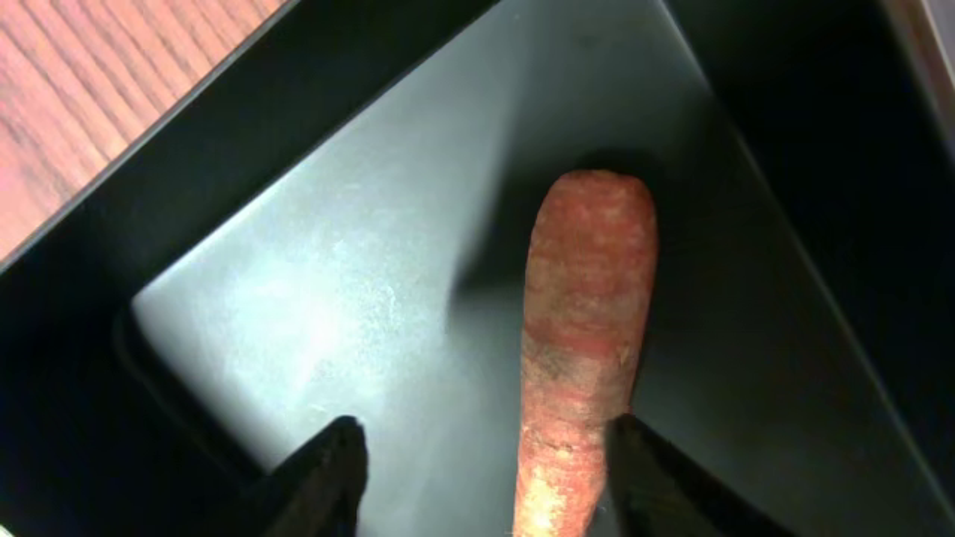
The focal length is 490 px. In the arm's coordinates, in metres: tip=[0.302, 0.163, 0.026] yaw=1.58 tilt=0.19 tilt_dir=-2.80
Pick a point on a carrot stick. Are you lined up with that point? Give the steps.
Carrot stick: pixel (591, 258)
Where the gripper would land: (486, 359)
Offset right in the image ≈ 0.021 m
Offset up in the image ≈ 0.035 m
Image right, in the arm's axes = (cos(yaw), sin(yaw)) = (cos(1.58), sin(1.58)) = (-0.009, 1.000)
Image up, in the arm's axes = (-sin(yaw), cos(yaw)) = (-1.000, -0.009)
Move = offset right · image right + offset up · image up = 0.021 · (-0.009, 1.000) + 0.035 · (-1.000, -0.009) = (-0.035, 0.021) m
New position = tip + move = (0.302, 0.163) + (-0.035, 0.021) = (0.267, 0.184) m
Length of the move = √((-0.035)² + 0.021²) = 0.041 m
Lined up (within 0.02 m)? 0.041 ≥ 0.02, so no
